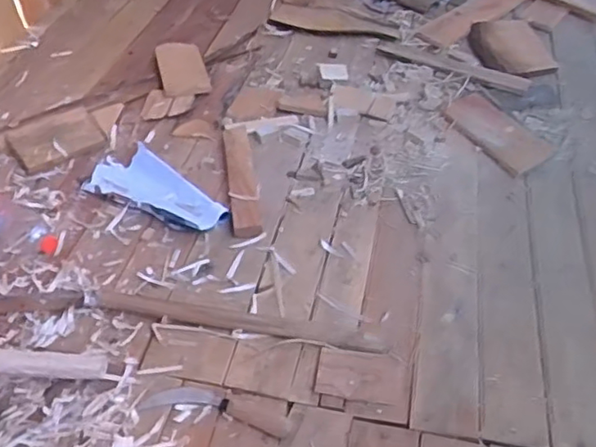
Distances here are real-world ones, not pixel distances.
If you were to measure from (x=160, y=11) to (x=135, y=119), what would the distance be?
19.93 inches

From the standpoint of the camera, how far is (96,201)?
3.546 ft

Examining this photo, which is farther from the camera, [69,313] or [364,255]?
[364,255]

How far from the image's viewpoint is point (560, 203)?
1.121 m

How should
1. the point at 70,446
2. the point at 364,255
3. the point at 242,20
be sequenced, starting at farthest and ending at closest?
the point at 242,20 > the point at 364,255 > the point at 70,446

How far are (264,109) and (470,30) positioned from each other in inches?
25.04

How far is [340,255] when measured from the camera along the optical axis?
102.1 cm

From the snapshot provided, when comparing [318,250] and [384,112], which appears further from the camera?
[384,112]

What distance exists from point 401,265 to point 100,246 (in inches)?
19.41

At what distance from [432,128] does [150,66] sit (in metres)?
0.653

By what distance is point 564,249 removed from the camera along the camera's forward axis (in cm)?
103.2

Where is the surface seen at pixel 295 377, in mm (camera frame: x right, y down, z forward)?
(-4, 213, 852)

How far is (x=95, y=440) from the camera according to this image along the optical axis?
30.49 inches

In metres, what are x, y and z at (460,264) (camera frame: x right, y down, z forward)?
(0.269, 0.067, 1.008)

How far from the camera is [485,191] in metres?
1.152

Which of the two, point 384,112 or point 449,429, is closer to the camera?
point 449,429

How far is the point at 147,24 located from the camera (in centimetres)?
156.1

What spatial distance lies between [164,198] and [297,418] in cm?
47.3

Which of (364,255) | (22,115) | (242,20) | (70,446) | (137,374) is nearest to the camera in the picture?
(70,446)

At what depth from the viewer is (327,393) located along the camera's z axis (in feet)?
2.726

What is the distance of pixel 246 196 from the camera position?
1074mm

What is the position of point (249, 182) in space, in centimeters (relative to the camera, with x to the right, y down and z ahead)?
(-8.7, -7.4, 110.9)

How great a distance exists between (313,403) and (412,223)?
394 millimetres
